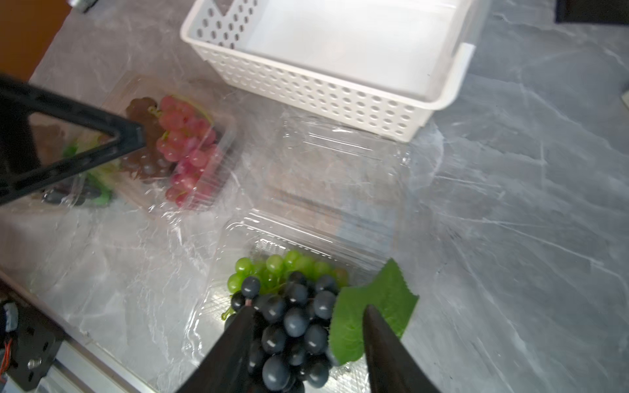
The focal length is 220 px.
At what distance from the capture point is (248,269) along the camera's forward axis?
238 millimetres

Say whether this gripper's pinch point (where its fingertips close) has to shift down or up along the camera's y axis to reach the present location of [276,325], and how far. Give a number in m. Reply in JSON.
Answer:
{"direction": "down", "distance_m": 0.049}

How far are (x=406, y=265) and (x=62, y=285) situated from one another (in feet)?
1.527

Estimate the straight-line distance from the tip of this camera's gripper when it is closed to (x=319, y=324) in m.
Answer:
0.094

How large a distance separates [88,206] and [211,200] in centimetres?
21.3

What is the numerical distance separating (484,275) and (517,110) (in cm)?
17.6

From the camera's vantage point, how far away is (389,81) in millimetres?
284

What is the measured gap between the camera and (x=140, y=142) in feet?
0.485

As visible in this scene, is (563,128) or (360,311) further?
(563,128)

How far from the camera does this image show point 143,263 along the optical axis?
11.66 inches

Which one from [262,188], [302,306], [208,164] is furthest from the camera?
[262,188]

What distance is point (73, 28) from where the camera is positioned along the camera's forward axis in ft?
1.457

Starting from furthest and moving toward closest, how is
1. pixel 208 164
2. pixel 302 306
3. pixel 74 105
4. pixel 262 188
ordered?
pixel 262 188
pixel 208 164
pixel 302 306
pixel 74 105

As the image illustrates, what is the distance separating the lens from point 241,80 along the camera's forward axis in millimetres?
296

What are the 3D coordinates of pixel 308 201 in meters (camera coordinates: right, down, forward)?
(0.002, 0.011, 0.271)

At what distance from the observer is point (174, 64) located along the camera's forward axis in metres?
0.366

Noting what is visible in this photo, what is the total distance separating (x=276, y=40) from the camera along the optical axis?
13.06 inches

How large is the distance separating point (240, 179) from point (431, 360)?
28.2 centimetres

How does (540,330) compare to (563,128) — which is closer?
(540,330)

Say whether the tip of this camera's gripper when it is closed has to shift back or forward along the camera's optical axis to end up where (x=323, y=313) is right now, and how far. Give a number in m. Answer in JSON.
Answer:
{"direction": "forward", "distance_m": 0.076}

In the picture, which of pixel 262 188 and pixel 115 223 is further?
pixel 115 223

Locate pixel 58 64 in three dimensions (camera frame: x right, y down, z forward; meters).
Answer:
(-0.485, -0.231, 0.427)

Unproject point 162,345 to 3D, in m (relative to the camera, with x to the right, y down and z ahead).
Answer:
(-0.176, 0.173, 0.267)

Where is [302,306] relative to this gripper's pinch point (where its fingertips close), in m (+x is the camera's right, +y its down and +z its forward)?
(-0.005, 0.038, 0.088)

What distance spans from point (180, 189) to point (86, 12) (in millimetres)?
490

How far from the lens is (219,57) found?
261mm

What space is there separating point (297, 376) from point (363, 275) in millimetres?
110
